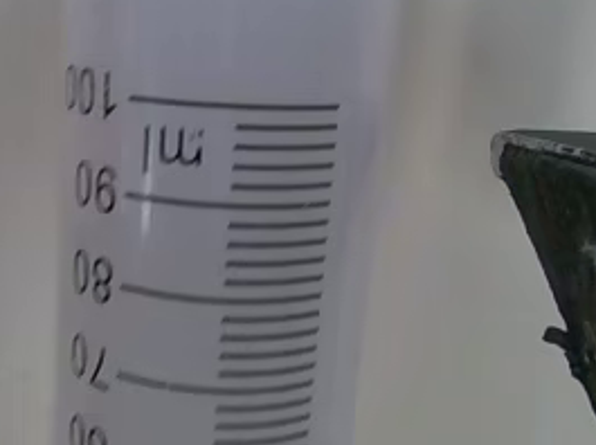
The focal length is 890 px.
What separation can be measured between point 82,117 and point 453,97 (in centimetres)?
5.7

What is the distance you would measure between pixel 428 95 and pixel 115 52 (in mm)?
53

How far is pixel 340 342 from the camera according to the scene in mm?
99

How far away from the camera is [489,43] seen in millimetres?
125

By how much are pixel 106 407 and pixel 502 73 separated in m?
0.071

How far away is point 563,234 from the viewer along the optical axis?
0.310ft

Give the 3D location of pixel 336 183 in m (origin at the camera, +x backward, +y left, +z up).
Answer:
(-0.092, -0.004, 0.004)

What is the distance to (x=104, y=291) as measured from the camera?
91 mm

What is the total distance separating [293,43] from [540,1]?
2.06 inches

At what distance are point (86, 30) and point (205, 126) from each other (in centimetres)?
1.6

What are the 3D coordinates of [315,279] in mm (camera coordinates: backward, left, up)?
(-93, -2, -6)

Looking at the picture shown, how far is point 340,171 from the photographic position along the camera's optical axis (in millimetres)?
92

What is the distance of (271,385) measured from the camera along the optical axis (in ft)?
0.312

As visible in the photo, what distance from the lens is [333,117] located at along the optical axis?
9.0 cm

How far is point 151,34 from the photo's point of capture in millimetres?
85

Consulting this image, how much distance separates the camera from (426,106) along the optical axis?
12.5 cm

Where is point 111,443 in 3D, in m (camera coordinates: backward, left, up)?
(-0.096, 0.020, -0.024)
